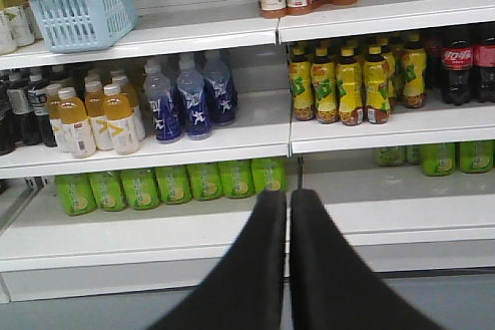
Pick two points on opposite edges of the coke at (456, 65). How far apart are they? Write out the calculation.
True size ≈ 7.2 cm
Opposite edges: (442, 65), (471, 65)
Apparent size = 471 − 442 = 29 px
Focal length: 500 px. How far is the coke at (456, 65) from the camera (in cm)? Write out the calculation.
Depth = focal length × true size / apparent size = 500 × 7.2 / 29 = 124.1 cm
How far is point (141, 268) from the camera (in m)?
1.38
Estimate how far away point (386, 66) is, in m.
1.25
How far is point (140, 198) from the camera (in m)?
1.50
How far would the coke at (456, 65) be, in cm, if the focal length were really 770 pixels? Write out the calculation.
Depth = focal length × true size / apparent size = 770 × 7.2 / 29 = 191.2 cm
